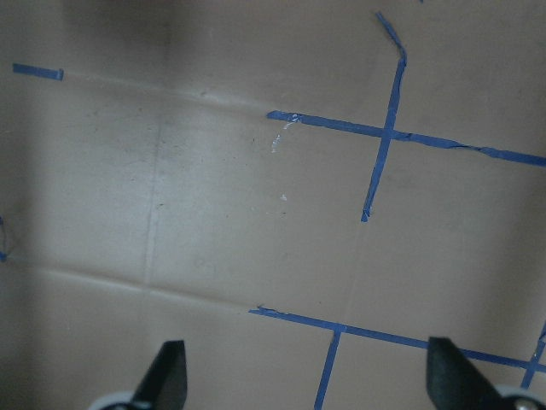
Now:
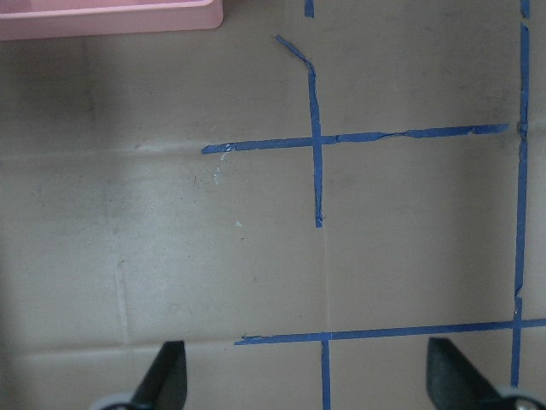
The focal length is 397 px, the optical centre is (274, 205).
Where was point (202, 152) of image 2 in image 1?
[267, 116]
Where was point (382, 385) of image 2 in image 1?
[381, 388]
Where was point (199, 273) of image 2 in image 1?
[232, 235]
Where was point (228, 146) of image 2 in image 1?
[294, 116]
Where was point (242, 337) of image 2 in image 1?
[258, 307]
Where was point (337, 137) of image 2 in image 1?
[409, 136]
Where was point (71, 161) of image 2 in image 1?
[133, 91]
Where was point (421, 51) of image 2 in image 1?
[525, 67]
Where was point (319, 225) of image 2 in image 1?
[364, 219]
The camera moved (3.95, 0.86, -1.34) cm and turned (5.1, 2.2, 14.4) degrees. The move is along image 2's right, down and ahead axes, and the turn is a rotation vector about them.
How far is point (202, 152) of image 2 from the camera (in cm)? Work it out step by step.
Same point in image 1: (267, 116)
Lens distortion: small
With the camera's turn undone = (267, 116) rotated by (-5.1, -2.2, -14.4) degrees = (235, 158)
Shift in x = 235 - 202 = 33 px
Pixels from centre = 235 - 274 = -39 px
Depth = (focal length · move right - pixels from centre · move ahead) / shift = (397 · 3.95 - (-39) · (-1.34)) / 33 = (1568.15 - 52.26) / 33 = 1515.89 / 33 = 45.9 cm
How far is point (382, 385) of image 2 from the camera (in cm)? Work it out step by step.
Same point in image 1: (381, 388)
Lens distortion: small
With the camera's turn undone = (381, 388) rotated by (-5.1, -2.2, -14.4) degrees = (417, 398)
Shift in x = 417 - 382 = 35 px
Pixels from centre = 417 - 274 = 143 px
Depth = (focal length · move right - pixels from centre · move ahead) / shift = (397 · 3.95 - 143 · (-1.34)) / 35 = (1568.15 - (-191.62)) / 35 = 1759.77 / 35 = 50.3 cm
